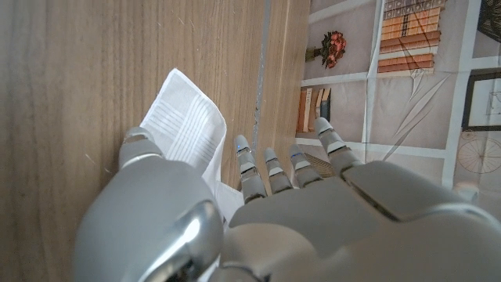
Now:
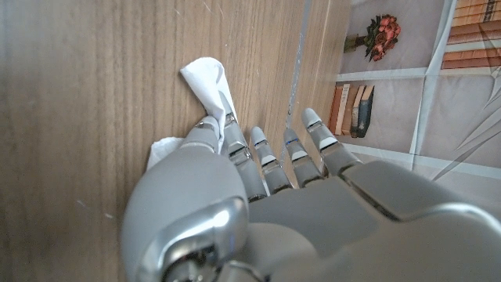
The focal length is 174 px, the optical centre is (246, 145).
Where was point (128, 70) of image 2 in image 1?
[123, 62]
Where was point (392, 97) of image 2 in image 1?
[345, 97]
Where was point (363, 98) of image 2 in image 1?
[323, 99]
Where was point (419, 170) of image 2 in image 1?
[370, 155]
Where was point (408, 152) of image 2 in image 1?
[360, 141]
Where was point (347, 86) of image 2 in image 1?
[310, 90]
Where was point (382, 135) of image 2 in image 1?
[340, 129]
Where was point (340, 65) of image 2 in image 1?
[303, 72]
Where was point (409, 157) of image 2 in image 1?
[362, 145]
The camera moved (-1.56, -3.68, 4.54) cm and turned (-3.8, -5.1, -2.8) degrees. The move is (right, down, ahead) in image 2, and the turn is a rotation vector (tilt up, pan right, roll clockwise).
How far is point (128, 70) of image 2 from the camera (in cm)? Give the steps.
Match in image 1: (123, 62)
Lens distortion: small, but non-square pixels can throw off triangulation
Estimated depth ~ 10.3 cm
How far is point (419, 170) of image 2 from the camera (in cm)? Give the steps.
Match in image 1: (370, 155)
Lens distortion: small
With the camera's turn undone = (370, 155) rotated by (3.8, 5.1, 2.8) degrees = (394, 151)
Parallax in x = 394 - 419 = -25 px
Pixels from centre = 394 - 246 = 148 px
Depth = (focal length * move right - pixels from centre * move ahead) / parallax = (174 * (-1.56) - 148 * 4.54) / (-25) = (-271.44 - 671.92) / (-25) = -943.36 / (-25) = 37.7 cm
